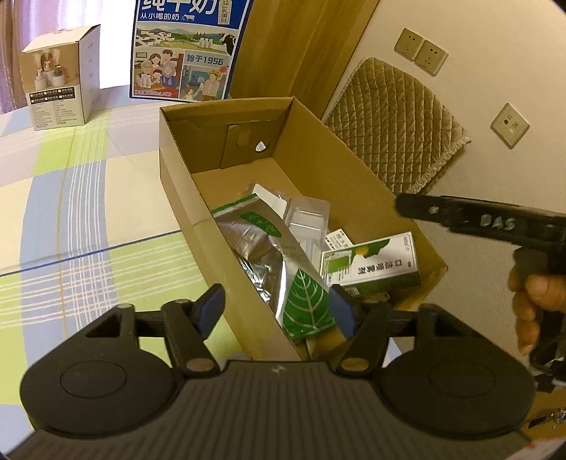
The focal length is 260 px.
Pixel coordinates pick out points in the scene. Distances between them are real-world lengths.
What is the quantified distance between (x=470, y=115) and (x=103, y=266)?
2.764 feet

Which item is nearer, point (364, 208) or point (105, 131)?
point (364, 208)

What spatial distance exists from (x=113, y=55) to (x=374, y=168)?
80.5 cm

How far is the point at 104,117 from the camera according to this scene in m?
0.42

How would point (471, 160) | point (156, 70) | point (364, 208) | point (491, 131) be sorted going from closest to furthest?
1. point (364, 208)
2. point (156, 70)
3. point (491, 131)
4. point (471, 160)

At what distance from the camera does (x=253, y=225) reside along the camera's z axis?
28.5 cm

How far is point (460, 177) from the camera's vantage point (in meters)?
0.60

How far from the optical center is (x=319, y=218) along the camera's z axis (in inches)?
14.85

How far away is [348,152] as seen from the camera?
337 millimetres

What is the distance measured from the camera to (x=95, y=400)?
0.04 metres

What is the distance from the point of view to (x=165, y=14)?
0.34 meters

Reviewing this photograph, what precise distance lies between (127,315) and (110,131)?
0.47 m

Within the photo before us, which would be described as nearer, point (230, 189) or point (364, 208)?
point (364, 208)

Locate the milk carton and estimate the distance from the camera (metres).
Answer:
[188, 50], 0.419 metres

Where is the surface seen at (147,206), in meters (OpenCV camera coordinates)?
(-0.187, -0.028, 0.345)

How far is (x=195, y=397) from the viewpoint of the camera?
0.05 metres

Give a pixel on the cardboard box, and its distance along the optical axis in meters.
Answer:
(357,184), 0.342 meters

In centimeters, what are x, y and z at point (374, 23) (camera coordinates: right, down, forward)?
(32.1, -67.6, 64.8)

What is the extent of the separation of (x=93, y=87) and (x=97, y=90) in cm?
4.3
